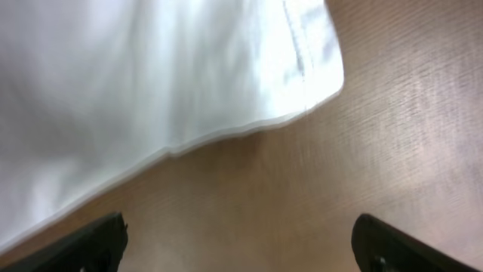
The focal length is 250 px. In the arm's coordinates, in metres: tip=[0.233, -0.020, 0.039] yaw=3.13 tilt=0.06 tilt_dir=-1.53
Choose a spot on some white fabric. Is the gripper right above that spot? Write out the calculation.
White fabric: at (138, 78)
Where the gripper would land: (239, 162)
Offset right in the picture ≈ -0.053 m
Offset up in the picture ≈ 0.048 m
Picture right, in the arm's axes = (cos(yaw), sin(yaw)) = (cos(3.13), sin(3.13)) = (-1.000, 0.012)
Picture up, in the arm's axes = (-sin(yaw), cos(yaw)) = (-0.012, -1.000)
Move = offset right × picture right + offset up × picture up = -0.053 × (-1.000, 0.012) + 0.048 × (-0.012, -1.000) = (0.052, -0.049) m
Target = tip + move = (0.233, -0.020) + (0.052, -0.049) = (0.285, -0.069) m
Distance to move = √(0.052² + (-0.049)²) = 0.071 m
Lined up (within 0.02 m)? 0.071 ≥ 0.02, so no
